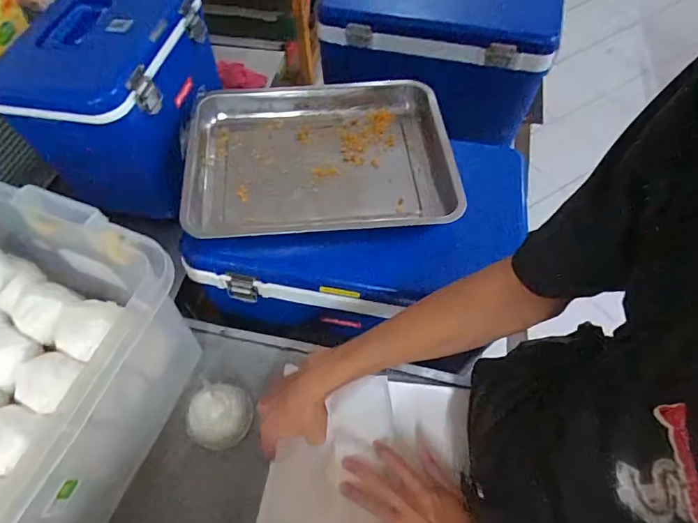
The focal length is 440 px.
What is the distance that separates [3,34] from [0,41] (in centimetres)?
1.2

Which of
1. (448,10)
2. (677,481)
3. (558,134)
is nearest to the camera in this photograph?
(677,481)

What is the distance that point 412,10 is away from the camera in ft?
3.087

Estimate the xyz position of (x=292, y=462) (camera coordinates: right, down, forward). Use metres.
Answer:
(-0.075, 0.264, 0.569)

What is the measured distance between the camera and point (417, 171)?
2.299 feet

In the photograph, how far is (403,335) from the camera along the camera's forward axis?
0.474 meters

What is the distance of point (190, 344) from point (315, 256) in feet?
0.735

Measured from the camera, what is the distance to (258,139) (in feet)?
2.345

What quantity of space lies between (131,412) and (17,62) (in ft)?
1.685

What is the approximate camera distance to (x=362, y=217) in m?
0.650

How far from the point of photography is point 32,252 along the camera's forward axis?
0.618 meters

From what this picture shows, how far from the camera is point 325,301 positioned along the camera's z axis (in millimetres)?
636

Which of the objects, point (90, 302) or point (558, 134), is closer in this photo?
point (90, 302)

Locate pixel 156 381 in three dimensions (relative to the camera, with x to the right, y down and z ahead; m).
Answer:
(-0.274, 0.171, 0.604)

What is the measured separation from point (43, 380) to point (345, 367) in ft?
1.154

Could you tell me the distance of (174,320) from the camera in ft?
2.005

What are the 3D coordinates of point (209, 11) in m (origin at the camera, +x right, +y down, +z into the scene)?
(-0.546, -0.973, 1.667)

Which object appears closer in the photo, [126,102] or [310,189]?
[126,102]

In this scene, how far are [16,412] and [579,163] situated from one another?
2272 mm

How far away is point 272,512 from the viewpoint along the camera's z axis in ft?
1.775

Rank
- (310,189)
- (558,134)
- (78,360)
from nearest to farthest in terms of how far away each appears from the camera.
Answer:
(78,360)
(310,189)
(558,134)

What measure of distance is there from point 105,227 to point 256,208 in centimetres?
22.4

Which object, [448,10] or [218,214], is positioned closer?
[218,214]
